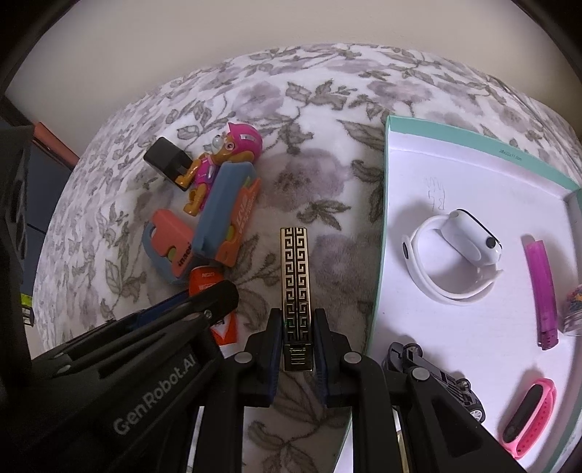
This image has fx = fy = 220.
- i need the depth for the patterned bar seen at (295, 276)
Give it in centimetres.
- approximately 11.8 cm
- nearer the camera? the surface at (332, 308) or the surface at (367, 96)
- the surface at (332, 308)
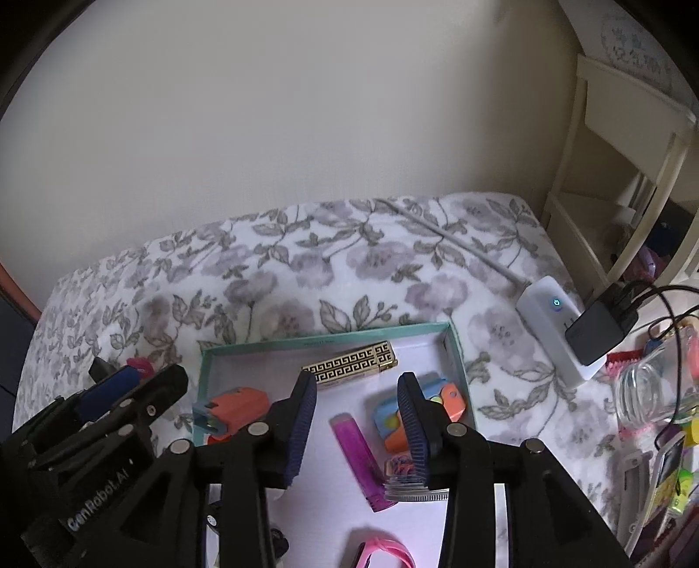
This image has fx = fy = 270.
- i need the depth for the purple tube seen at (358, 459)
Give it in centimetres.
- approximately 18.2 cm
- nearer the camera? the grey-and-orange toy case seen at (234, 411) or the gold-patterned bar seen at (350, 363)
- the grey-and-orange toy case
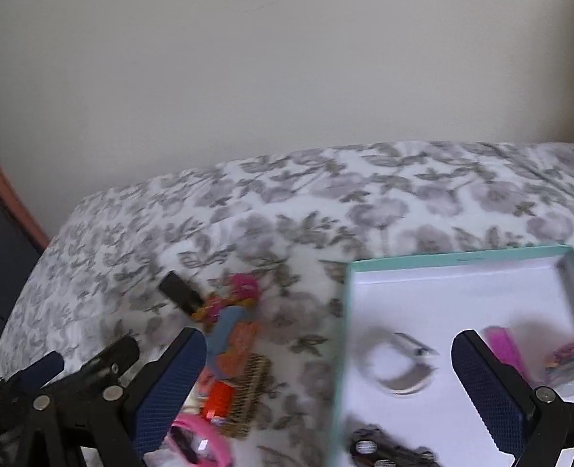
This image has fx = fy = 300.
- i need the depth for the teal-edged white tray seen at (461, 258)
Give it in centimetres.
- approximately 23.1 cm
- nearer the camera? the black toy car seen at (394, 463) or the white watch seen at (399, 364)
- the black toy car
